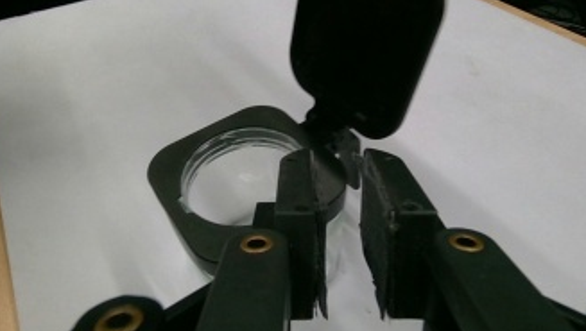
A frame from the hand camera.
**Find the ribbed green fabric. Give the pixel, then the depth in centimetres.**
Not in the image.

